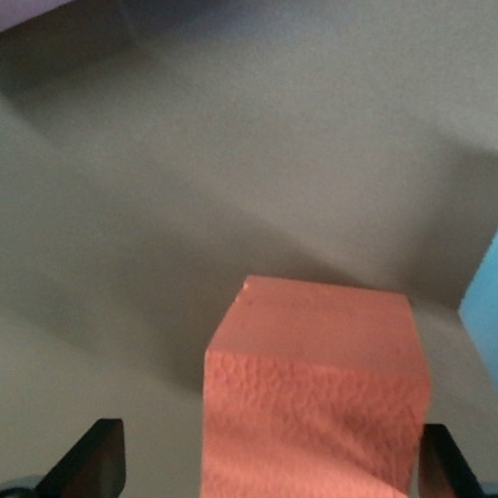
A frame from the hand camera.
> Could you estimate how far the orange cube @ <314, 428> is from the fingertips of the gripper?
That's about 1.6 inches.
